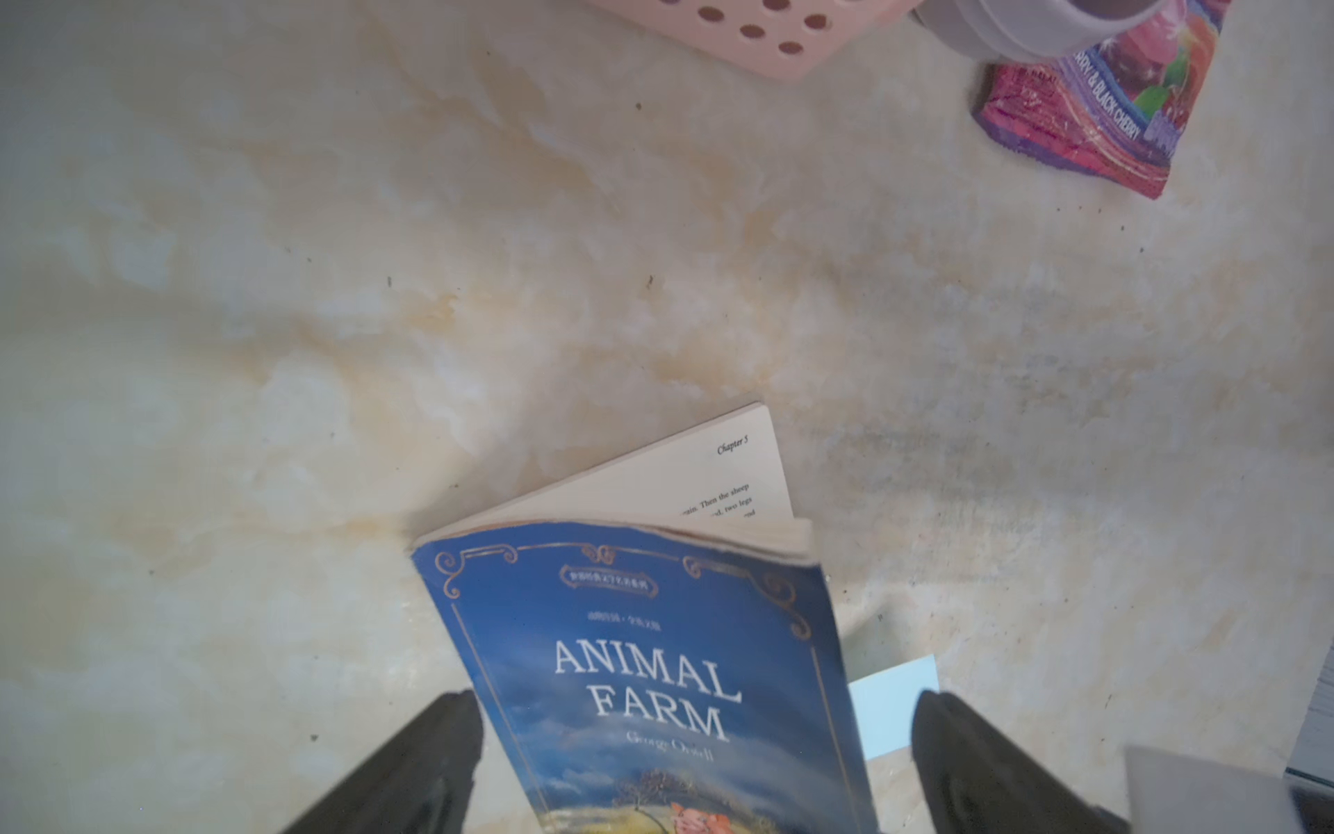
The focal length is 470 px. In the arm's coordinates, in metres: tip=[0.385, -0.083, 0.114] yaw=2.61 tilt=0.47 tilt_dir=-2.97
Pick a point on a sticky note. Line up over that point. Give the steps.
Sticky note: pixel (893, 702)
Going straight down, the gripper lands at: (582, 516)
Gap right in the picture ~ 0.171 m
Gap up in the picture ~ -0.126 m
Picture right, in the arm's axes = (cos(yaw), sin(yaw)) = (cos(2.61), sin(2.61)) = (-0.862, 0.507)
Picture up, in the arm's axes = (-sin(yaw), cos(yaw)) = (-0.507, -0.862)
Move = gap right * picture right + gap up * picture up = 0.171 * (-0.862, 0.507) + (-0.126) * (-0.507, -0.862) = (-0.084, 0.195) m
New position = tip + move = (0.385, -0.083) + (-0.084, 0.195) = (0.301, 0.112) m
Length of the move = sqrt((-0.084)**2 + 0.195**2) = 0.212 m
Lined up to begin with (within 0.02 m)? 0.212 >= 0.02, so no
